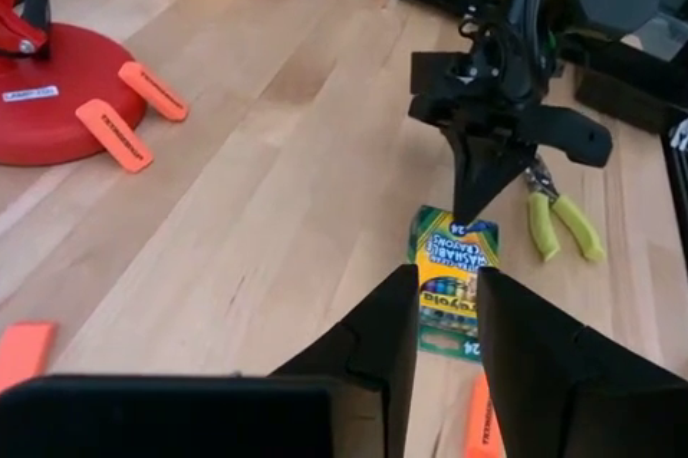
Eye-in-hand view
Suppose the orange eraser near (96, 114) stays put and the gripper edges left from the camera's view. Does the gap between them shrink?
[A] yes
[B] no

A

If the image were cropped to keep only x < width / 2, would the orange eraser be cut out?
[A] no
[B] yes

A

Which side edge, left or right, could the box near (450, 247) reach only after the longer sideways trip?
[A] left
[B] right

A

